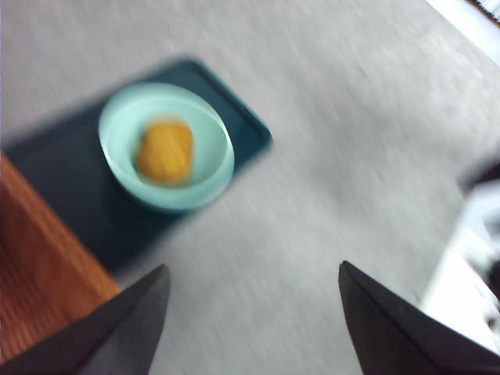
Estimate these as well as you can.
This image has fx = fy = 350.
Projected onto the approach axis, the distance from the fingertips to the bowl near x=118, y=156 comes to 231 millimeters.
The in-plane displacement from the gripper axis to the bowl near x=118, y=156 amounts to 135 millimeters to the left and 22 millimeters down.
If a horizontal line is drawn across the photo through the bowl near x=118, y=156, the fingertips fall below it.
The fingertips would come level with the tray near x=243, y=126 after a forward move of 349 millimeters.
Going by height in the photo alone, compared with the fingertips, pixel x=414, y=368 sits lower.
